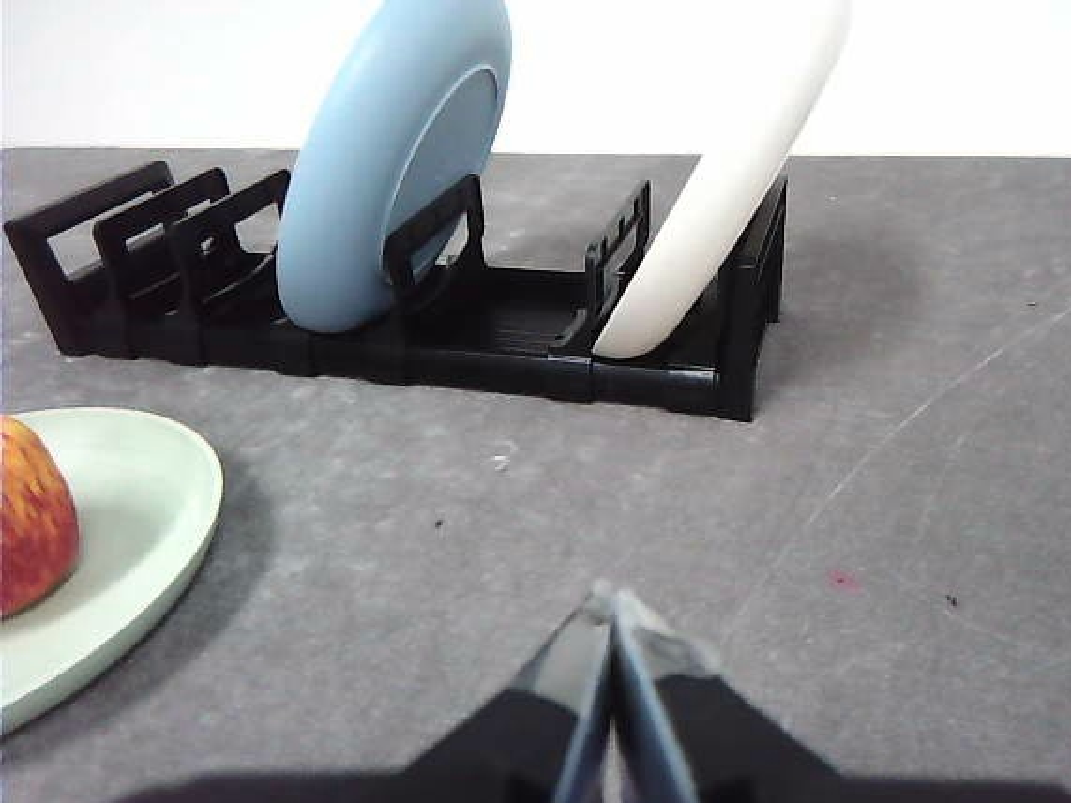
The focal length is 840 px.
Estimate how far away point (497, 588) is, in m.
0.314
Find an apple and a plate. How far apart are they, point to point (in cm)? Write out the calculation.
Apple: at (29, 545), depth ≈ 29.3 cm
Plate: at (132, 509), depth ≈ 36.6 cm
Gap across the image ≈ 0.9 cm
Depth gap = 36.6 − 29.3 = 7.3 cm
Total distance = √(gap across the image² + depth gap²) = √(0.9² + 7.3²) = 7.4 cm
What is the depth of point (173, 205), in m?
0.490
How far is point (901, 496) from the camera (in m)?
0.343
